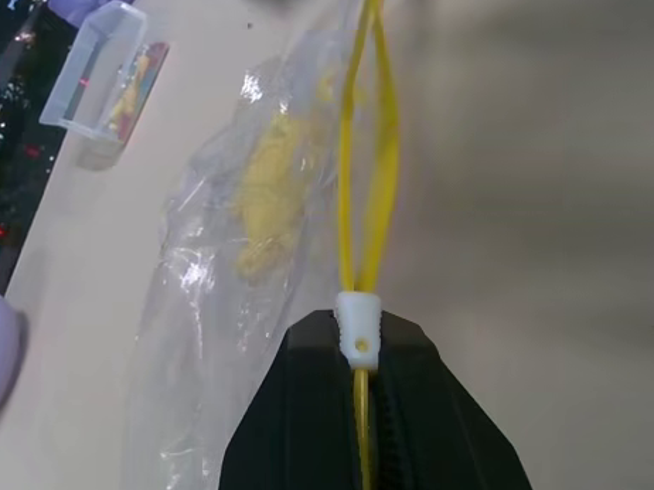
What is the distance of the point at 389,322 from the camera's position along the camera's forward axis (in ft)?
0.283

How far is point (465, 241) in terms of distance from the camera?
15.0 centimetres

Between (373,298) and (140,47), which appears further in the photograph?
(140,47)

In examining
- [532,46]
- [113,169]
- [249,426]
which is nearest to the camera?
[249,426]

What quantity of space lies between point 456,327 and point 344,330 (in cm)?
6.7

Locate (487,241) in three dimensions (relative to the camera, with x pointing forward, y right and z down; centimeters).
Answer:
(14.5, 4.1, -0.1)

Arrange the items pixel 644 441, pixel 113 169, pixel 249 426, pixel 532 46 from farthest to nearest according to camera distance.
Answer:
pixel 113 169
pixel 532 46
pixel 644 441
pixel 249 426

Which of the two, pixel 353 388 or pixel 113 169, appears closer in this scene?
pixel 353 388

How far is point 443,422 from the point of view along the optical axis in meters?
0.066

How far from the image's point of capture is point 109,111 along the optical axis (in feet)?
1.560

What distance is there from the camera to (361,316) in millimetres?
83

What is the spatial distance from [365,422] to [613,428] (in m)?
0.062

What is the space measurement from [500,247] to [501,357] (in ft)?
0.093

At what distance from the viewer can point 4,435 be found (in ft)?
1.280

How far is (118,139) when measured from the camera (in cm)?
44.0

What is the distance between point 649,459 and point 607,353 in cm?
2.1

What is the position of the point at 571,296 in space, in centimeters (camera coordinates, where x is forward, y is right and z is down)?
(12.4, 5.3, 1.1)

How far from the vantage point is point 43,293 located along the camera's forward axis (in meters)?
0.458

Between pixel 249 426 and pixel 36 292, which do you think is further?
pixel 36 292

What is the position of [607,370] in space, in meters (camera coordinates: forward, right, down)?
(0.113, 0.056, 0.025)

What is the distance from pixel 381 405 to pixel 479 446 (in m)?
0.013

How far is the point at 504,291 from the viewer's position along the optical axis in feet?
0.446

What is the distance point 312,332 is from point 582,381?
0.065 meters
